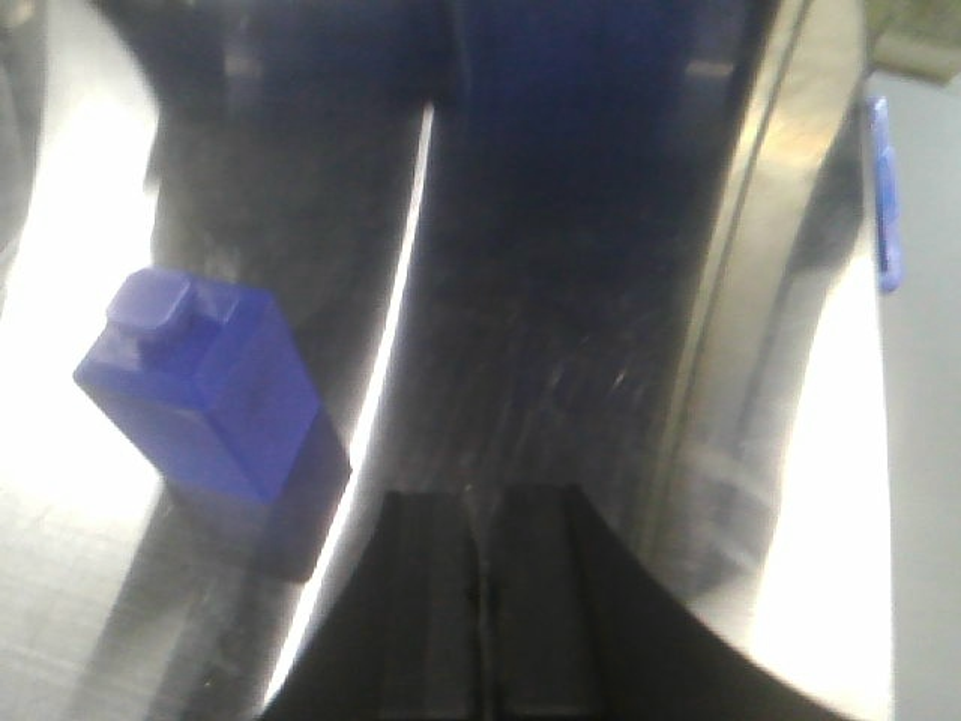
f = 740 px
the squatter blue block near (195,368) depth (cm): 22.1
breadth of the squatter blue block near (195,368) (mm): 81
